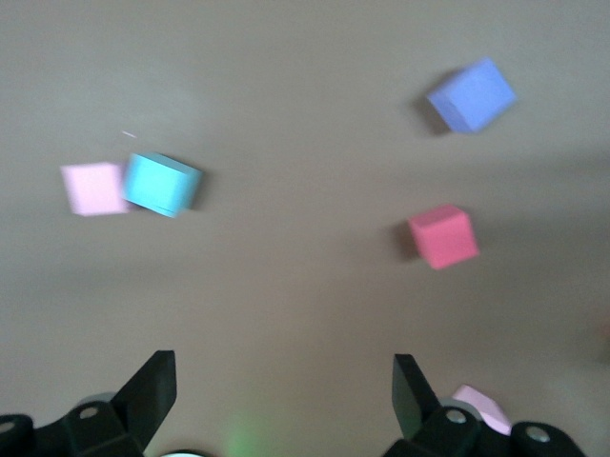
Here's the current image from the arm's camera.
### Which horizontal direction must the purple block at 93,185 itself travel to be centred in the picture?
right

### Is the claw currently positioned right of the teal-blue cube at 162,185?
yes

